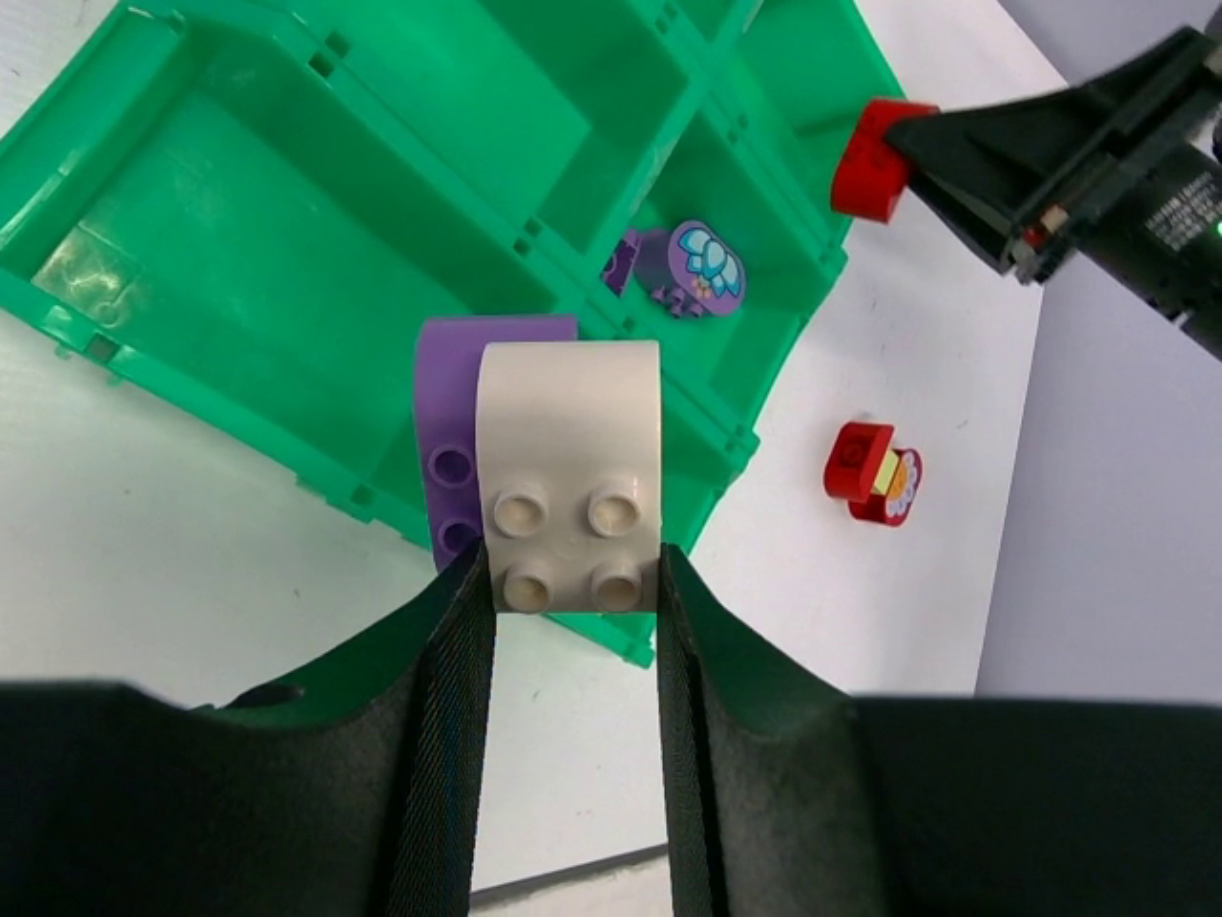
Query: What's the distance from my viewpoint to the purple lego at (690, 268)? No need to be exact. Write numbers in words.
Result: forty centimetres
Query: For a 20 centimetres opening, is the purple lego at (690, 268) narrow enough? (Y/N)
Result: Y
